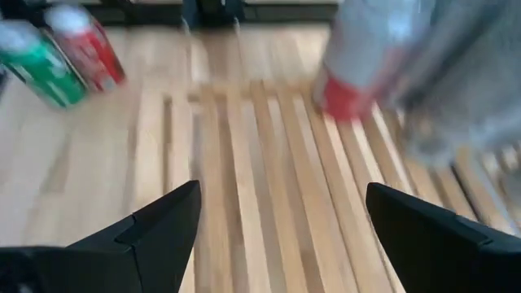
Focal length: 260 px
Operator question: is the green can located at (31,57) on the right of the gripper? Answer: no
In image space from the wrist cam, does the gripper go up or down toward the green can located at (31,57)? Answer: up
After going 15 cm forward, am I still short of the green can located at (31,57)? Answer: yes
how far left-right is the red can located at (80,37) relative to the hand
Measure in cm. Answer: left by 27.5 cm
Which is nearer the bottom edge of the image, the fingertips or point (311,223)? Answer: point (311,223)
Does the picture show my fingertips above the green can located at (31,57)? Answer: no
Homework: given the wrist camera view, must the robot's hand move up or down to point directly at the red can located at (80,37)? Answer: up
